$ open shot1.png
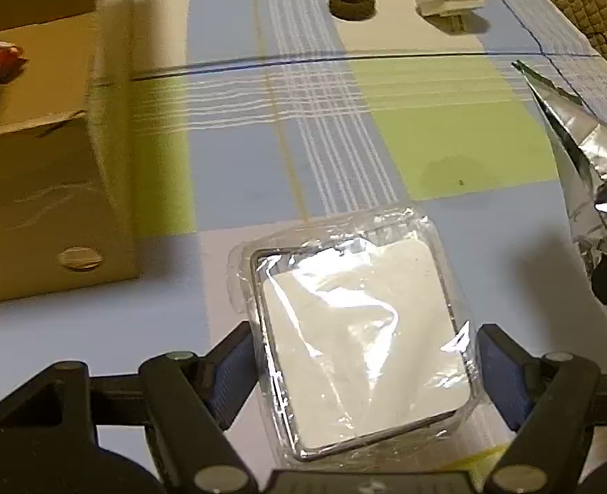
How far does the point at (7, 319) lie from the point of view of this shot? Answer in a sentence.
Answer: It's 27.7 centimeters away.
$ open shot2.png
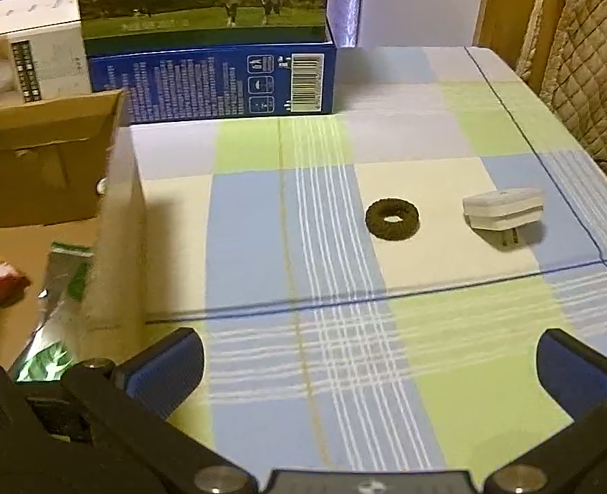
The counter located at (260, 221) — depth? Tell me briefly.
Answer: Depth: 46.8 centimeters.
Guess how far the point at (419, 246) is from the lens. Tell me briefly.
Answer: Roughly 44.9 centimeters from the viewpoint.
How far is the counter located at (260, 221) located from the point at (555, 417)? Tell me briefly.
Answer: About 30.1 centimeters apart.
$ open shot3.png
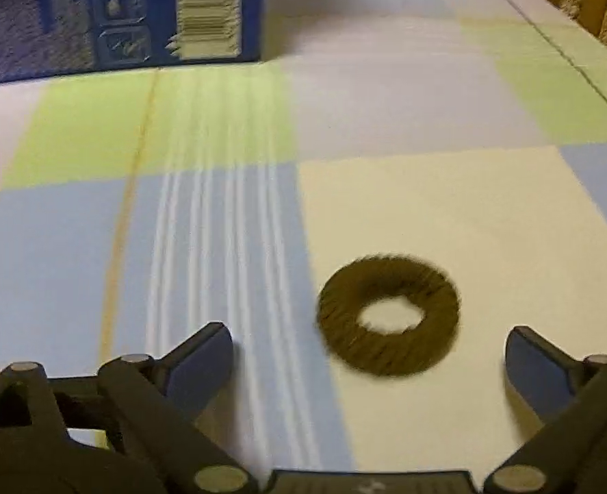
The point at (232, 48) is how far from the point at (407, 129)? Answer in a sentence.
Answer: My estimate is 11.6 centimeters.
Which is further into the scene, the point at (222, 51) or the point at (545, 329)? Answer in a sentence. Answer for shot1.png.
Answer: The farther one is the point at (222, 51).
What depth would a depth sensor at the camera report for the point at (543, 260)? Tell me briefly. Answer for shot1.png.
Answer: Around 32.2 centimeters.
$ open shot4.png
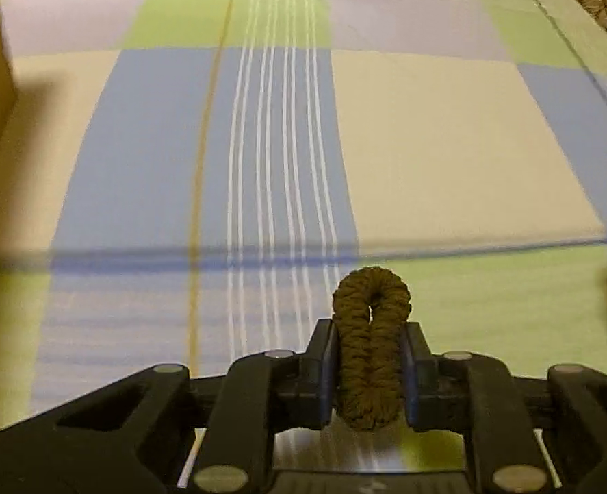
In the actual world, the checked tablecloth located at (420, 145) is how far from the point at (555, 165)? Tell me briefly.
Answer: Straight line: 8.9 centimeters.
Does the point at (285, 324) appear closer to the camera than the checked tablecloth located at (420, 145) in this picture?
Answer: Yes.
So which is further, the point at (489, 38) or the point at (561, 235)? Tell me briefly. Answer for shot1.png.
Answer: The point at (489, 38), I'd say.
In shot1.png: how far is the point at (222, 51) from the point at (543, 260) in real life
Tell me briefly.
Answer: About 32.5 centimeters apart.
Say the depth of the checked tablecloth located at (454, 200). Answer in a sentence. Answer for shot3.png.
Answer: That's 22.2 centimeters.
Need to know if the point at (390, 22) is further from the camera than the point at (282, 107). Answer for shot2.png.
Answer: Yes.
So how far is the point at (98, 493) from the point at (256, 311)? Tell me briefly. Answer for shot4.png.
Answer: Best guess: 15.8 centimeters.
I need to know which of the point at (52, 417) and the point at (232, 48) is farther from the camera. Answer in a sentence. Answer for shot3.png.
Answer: The point at (232, 48) is further.
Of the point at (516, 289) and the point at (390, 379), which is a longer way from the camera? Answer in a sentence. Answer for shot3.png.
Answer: The point at (516, 289) is the farther one.
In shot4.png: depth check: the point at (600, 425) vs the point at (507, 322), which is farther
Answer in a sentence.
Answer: The more distant is the point at (507, 322).
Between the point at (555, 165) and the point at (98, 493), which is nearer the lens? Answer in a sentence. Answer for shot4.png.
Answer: The point at (98, 493) is the nearer one.
